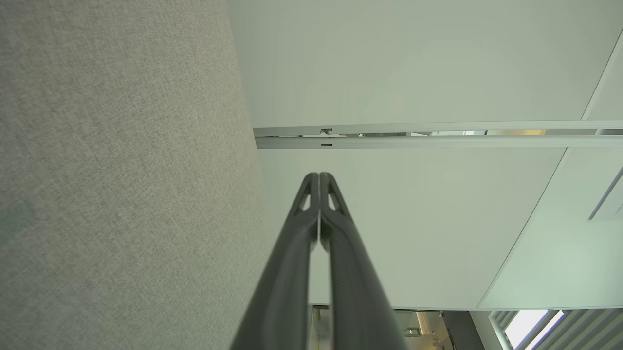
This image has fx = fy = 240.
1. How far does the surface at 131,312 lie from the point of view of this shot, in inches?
7 inches
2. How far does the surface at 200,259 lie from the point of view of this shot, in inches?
10 inches
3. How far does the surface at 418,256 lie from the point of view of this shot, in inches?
39 inches
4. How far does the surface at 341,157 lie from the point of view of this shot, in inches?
31 inches
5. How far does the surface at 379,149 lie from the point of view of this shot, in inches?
31 inches
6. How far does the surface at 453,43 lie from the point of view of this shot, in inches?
24 inches
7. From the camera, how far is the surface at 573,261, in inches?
38 inches
